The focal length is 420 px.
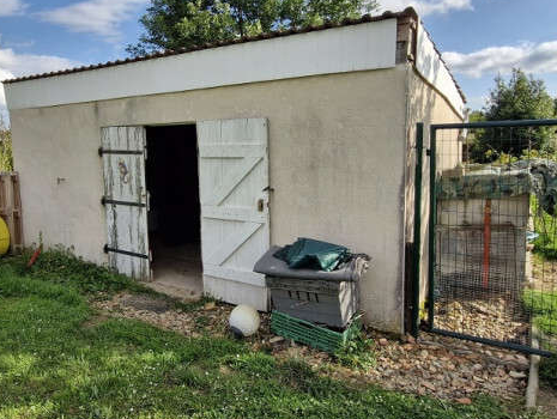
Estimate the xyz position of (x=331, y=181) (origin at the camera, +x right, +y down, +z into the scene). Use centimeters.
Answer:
(49, -30, 421)

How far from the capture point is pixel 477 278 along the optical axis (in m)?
5.39

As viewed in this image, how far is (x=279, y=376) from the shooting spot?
3.45 metres

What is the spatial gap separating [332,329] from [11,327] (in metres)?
3.19

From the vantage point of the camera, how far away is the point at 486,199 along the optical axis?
5084 mm

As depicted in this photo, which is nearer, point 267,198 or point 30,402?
point 30,402

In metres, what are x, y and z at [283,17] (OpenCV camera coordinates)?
(0.11, -7.89, 16.80)

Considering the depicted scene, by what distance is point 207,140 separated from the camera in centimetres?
486

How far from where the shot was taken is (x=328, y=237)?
4294 mm

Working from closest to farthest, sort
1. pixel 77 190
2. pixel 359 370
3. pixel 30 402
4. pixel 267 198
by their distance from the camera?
pixel 30 402 → pixel 359 370 → pixel 267 198 → pixel 77 190

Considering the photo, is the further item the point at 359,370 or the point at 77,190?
the point at 77,190

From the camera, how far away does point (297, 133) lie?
4.30m

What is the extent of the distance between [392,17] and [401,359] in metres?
2.97

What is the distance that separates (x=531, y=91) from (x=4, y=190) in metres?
21.7

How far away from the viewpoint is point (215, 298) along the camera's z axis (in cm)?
514

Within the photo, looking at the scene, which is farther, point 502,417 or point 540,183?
point 540,183

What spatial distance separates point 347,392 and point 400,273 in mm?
1237

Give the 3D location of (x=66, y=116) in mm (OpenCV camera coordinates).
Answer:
(-3321, -1462, 6147)

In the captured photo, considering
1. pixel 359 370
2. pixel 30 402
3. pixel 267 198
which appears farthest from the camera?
pixel 267 198

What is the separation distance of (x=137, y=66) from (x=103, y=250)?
278cm

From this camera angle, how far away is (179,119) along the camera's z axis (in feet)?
16.6

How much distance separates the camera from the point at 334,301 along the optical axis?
12.5 feet

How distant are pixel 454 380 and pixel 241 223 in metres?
2.50
